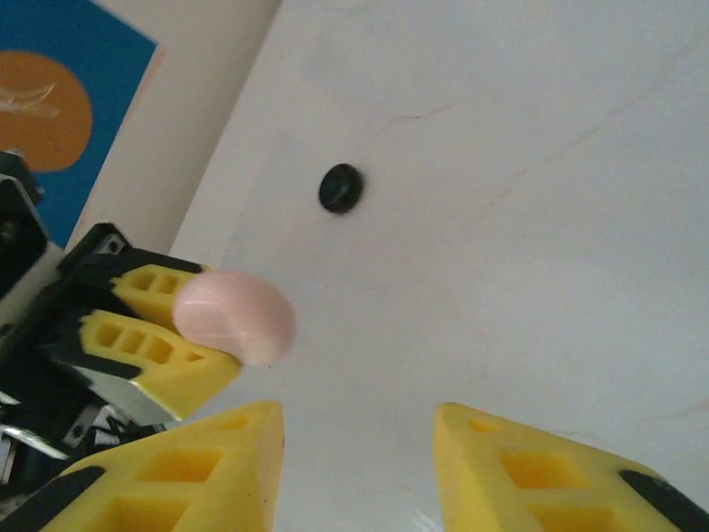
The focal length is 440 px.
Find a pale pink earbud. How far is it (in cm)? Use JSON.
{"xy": [235, 313], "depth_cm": 15.9}
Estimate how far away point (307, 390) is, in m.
0.370
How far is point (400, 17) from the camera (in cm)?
45.9
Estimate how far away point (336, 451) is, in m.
0.327
